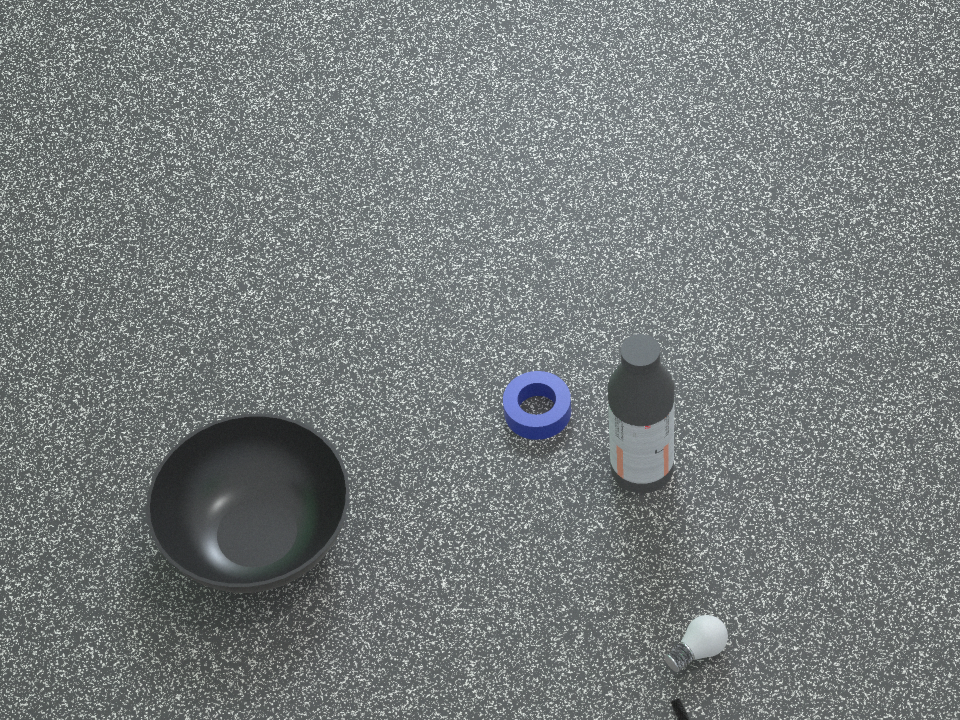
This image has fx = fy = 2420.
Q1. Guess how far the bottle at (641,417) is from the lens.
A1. That's 187 centimeters.

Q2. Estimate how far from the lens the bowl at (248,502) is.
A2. Looks like 198 centimeters.

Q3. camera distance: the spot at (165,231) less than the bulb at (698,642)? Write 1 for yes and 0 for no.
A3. 0

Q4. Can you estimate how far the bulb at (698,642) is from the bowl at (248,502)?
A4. About 39 centimeters.

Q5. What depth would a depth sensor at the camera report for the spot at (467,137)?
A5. That's 220 centimeters.

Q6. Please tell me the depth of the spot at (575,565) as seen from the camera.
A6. Depth: 193 centimeters.

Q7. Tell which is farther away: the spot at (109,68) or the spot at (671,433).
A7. the spot at (109,68)

